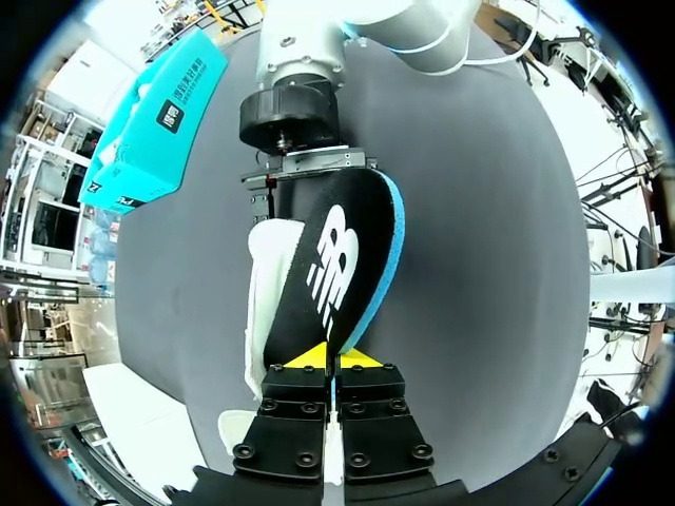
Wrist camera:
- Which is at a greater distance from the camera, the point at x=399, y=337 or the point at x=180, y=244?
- the point at x=180, y=244
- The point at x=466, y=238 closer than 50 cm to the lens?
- yes
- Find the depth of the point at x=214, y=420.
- approx. 25.8 cm
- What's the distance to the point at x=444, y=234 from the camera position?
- approx. 22.3 cm
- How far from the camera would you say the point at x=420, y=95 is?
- approx. 24.6 cm
